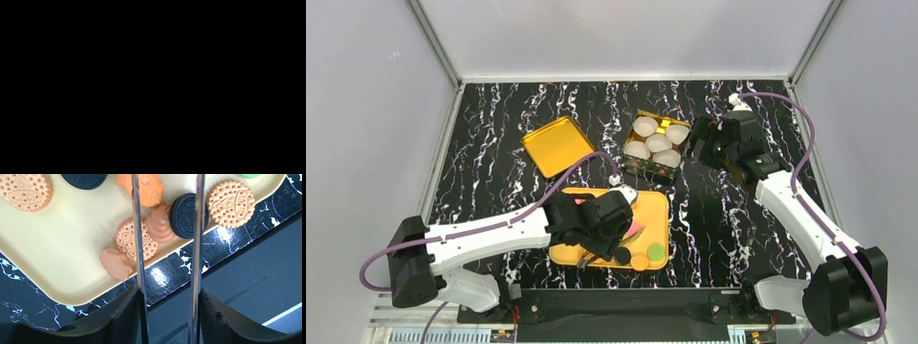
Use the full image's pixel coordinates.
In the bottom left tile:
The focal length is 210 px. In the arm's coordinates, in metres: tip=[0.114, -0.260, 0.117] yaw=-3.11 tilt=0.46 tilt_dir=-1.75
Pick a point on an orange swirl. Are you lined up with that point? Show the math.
Orange swirl: at (159, 224)
Where the gripper would land: (162, 246)
Gap right in the image ≈ -0.003 m
Gap up in the image ≈ 0.029 m
Image right, in the arm's axes = (cos(yaw), sin(yaw)) = (cos(-3.11), sin(-3.11)) = (-1.000, -0.032)
Image up, in the arm's axes = (-sin(yaw), cos(yaw)) = (0.032, -1.000)
Move = gap right * image right + gap up * image up = -0.003 * (-1.000, -0.032) + 0.029 * (0.032, -1.000) = (0.004, -0.029) m
New position = tip + move = (0.114, -0.260) + (0.004, -0.029) = (0.118, -0.289) m
Length of the move = sqrt(0.004^2 + (-0.029)^2) = 0.029 m
Lined up (within 0.02 m)? 0.029 >= 0.02, so no
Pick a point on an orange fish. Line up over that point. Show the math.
Orange fish: at (140, 179)
Where the gripper would land: (162, 246)
Gap right in the image ≈ -0.020 m
Gap up in the image ≈ 0.072 m
Image right, in the arm's axes = (cos(yaw), sin(yaw)) = (cos(-3.11), sin(-3.11)) = (-1.000, -0.032)
Image up, in the arm's axes = (-sin(yaw), cos(yaw)) = (0.032, -1.000)
Move = gap right * image right + gap up * image up = -0.020 * (-1.000, -0.032) + 0.072 * (0.032, -1.000) = (0.022, -0.071) m
New position = tip + move = (0.114, -0.260) + (0.022, -0.071) = (0.136, -0.331) m
Length of the move = sqrt(0.022^2 + (-0.071)^2) = 0.074 m
Lined up before moving (within 0.02 m)? 0.074 >= 0.02, so no
